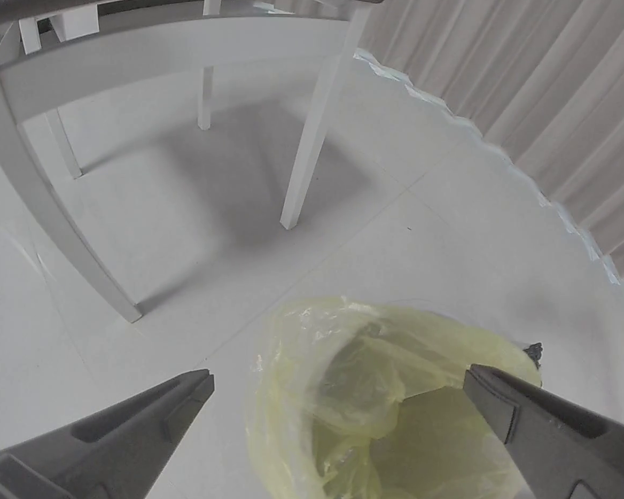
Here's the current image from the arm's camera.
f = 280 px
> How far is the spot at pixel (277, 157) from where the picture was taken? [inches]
approx. 27 inches
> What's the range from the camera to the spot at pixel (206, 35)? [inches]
approx. 7 inches
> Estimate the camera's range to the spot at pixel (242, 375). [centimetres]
approx. 41 centimetres
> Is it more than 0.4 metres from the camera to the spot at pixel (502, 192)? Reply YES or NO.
YES
